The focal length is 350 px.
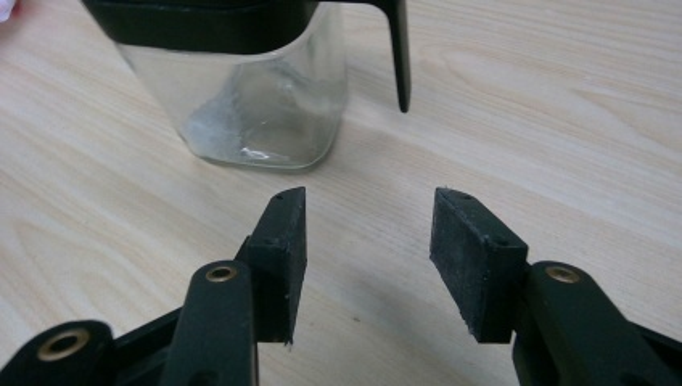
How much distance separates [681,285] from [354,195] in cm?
12.4

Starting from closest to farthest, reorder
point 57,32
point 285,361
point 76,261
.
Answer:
point 285,361, point 76,261, point 57,32

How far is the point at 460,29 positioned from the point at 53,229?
24.0 cm

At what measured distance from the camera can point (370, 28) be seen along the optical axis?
21.8 centimetres

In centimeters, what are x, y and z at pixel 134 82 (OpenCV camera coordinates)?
(-12.5, -6.7, 21.0)

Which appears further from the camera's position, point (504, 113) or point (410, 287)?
point (504, 113)

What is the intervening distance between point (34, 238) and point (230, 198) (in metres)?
0.091

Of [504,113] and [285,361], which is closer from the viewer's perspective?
[285,361]

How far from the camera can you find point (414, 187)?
15.6 centimetres

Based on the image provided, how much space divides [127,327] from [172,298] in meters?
0.019

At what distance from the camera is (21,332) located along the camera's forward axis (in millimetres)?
136

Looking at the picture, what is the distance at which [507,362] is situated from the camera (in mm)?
117

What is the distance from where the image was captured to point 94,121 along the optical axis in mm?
195

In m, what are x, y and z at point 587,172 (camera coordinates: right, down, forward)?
(0.108, -0.009, 0.152)

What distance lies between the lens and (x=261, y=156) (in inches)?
6.70

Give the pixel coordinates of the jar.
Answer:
(258, 103)

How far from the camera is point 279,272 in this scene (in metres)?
0.071

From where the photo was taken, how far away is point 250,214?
155mm
